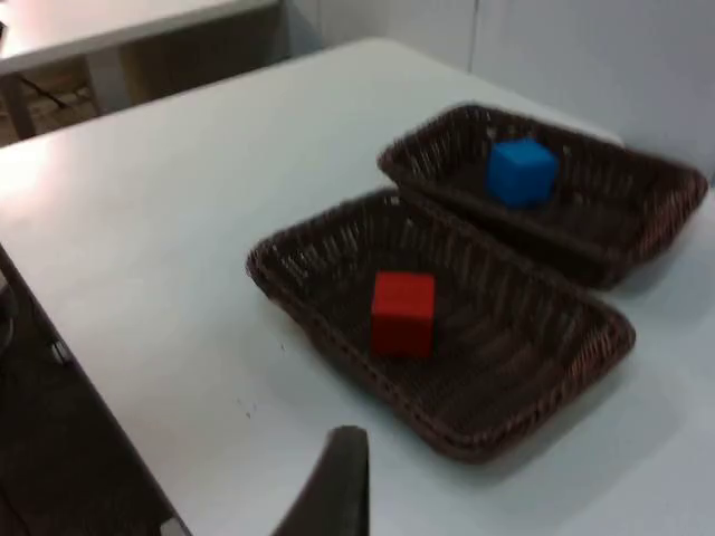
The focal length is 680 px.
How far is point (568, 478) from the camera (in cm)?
48.4
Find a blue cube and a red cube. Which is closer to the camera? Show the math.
Blue cube: pixel (522, 168), depth ~ 68.6 cm
Red cube: pixel (403, 302), depth ~ 53.7 cm
Compare the depths: 53.7 < 68.6
Closer to the camera: red cube
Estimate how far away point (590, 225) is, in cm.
69.4
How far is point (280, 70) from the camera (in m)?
1.05
